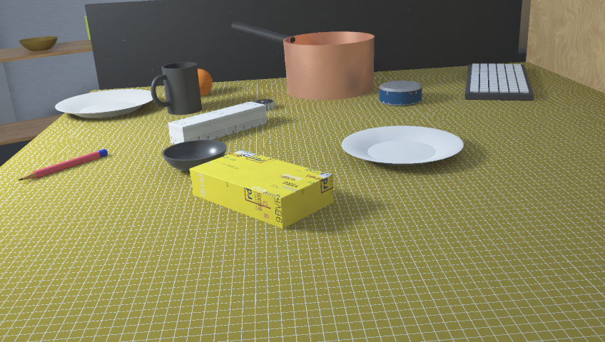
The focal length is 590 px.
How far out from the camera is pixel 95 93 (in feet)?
4.332

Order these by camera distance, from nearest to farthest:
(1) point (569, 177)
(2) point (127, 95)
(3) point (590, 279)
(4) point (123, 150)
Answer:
(3) point (590, 279), (1) point (569, 177), (4) point (123, 150), (2) point (127, 95)

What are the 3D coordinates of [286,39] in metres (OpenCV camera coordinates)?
(-0.036, -0.295, 1.314)

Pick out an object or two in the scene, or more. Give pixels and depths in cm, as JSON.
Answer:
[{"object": "plate", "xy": [105, 103], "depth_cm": 129.4}, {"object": "pot", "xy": [323, 62], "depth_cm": 121.0}, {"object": "mug", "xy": [179, 88], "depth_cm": 116.5}, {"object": "box", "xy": [262, 187], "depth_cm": 69.6}]

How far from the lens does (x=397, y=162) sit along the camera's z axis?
2.669 feet

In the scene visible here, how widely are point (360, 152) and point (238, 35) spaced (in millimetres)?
773

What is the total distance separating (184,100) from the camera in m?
1.174

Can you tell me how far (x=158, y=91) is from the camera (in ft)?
4.596

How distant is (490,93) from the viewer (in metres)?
1.165

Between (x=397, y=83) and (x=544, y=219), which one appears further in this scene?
(x=397, y=83)

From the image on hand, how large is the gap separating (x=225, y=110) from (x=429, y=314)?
2.104 ft

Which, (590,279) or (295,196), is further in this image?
(295,196)

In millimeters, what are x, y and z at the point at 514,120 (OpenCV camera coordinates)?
(373, -90, 1034)

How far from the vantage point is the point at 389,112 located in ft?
3.688

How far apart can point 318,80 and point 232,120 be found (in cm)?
26.8

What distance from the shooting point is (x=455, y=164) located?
0.845m

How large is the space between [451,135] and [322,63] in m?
0.389

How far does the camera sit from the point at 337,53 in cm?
120.3
